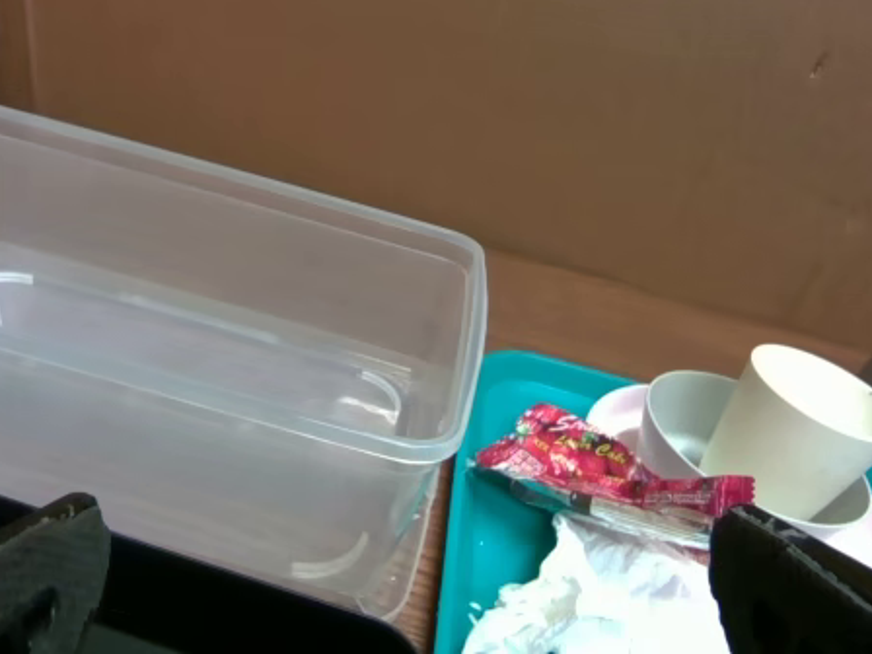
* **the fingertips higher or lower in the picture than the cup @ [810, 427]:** lower
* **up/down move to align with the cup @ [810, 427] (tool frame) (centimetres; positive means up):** -11.0
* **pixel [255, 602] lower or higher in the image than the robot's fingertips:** lower
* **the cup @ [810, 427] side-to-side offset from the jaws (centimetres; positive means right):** 18.9
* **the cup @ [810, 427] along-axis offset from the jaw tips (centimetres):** 17.1
